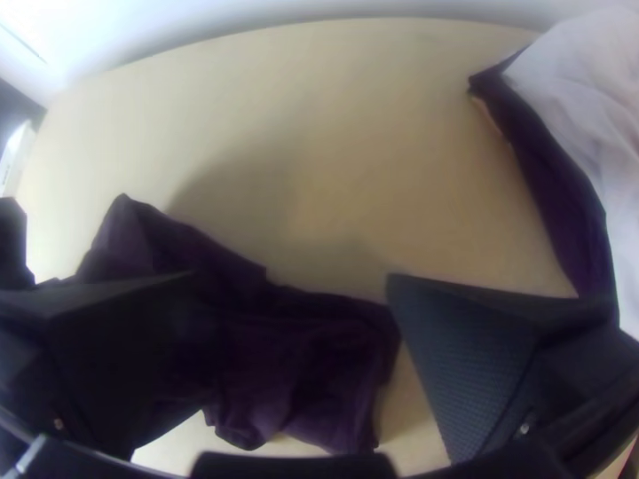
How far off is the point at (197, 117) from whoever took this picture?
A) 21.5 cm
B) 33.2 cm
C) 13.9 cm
B) 33.2 cm
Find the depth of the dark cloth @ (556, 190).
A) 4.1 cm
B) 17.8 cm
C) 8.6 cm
B) 17.8 cm
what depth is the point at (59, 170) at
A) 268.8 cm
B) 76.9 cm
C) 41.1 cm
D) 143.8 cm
C) 41.1 cm
